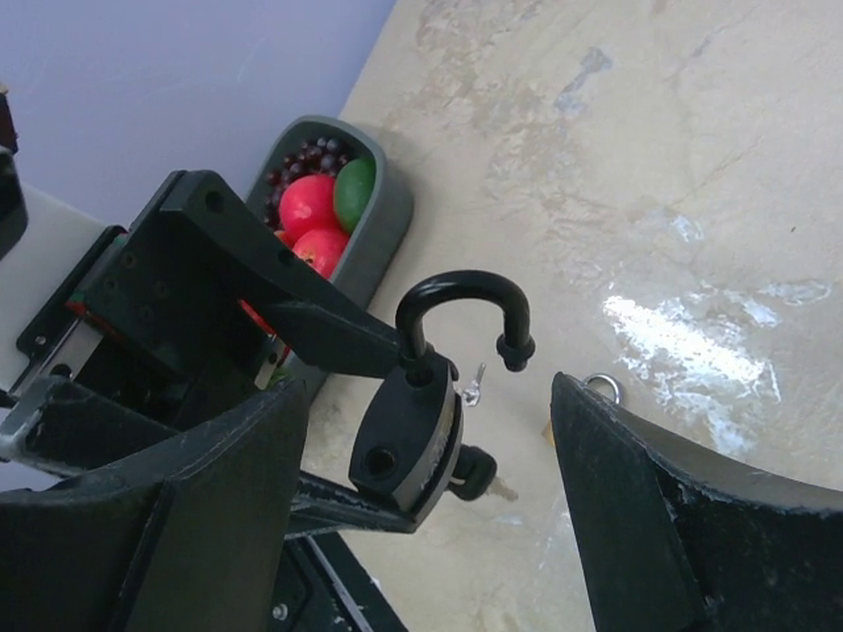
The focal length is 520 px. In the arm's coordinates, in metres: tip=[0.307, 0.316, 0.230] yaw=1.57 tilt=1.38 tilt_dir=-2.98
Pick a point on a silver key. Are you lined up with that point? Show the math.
Silver key: pixel (472, 398)
Where the gripper would land if it went straight down: (675, 475)
Error right in the picture ≈ -0.137 m
Error up in the picture ≈ 0.073 m
Picture right, in the arm's axes = (cos(yaw), sin(yaw)) = (cos(1.57), sin(1.57)) = (0.001, 1.000)
Picture up, in the arm's axes = (-sin(yaw), cos(yaw)) = (-1.000, 0.001)
Move = error right * picture right + error up * picture up = -0.137 * (0.001, 1.000) + 0.073 * (-1.000, 0.001) = (-0.073, -0.137) m
Target = tip + move = (0.307, 0.316) + (-0.073, -0.137) = (0.234, 0.179) m
Length of the move = sqrt((-0.073)^2 + (-0.137)^2) = 0.155 m
Lined up (within 0.02 m)? 0.155 >= 0.02, so no
